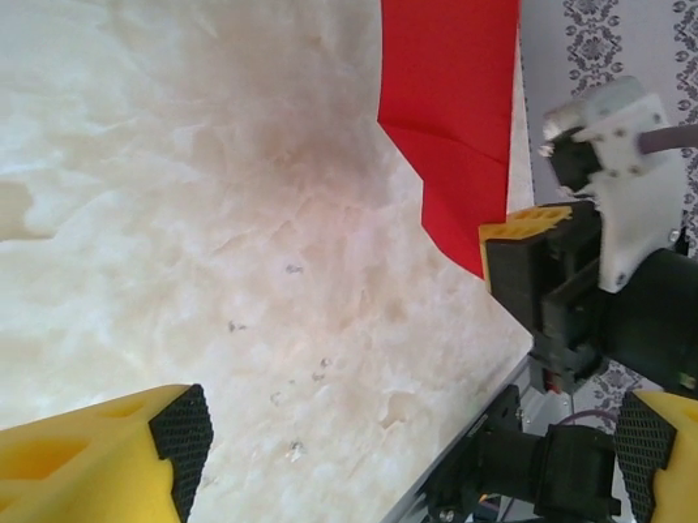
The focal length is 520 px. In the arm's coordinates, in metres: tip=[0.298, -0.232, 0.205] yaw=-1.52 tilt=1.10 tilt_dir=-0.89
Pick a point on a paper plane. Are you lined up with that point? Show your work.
Paper plane: at (450, 78)
Spot straight below the gripper: left of the image
Gap right in the image ~ 0.152 m
Gap up in the image ~ 0.130 m
Image right, in the arm's axes = (cos(yaw), sin(yaw)) = (cos(-1.52), sin(-1.52)) = (0.051, -0.999)
Image up, in the arm's axes = (-sin(yaw), cos(yaw)) = (0.999, 0.051)
Move = gap right * image right + gap up * image up = 0.152 * (0.051, -0.999) + 0.130 * (0.999, 0.051) = (0.138, -0.145) m
New position = tip + move = (0.298, -0.232) + (0.138, -0.145) = (0.436, -0.377) m
Distance to move = sqrt(0.138**2 + (-0.145)**2) = 0.200 m
Lined up (within 0.02 m)? 0.200 >= 0.02, so no
